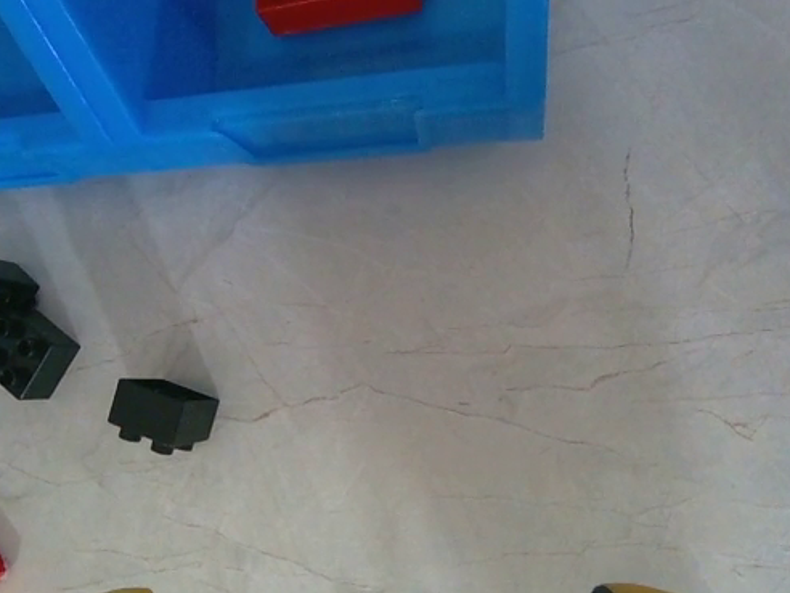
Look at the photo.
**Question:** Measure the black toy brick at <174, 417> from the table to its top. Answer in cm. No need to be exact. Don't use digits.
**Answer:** Three centimetres

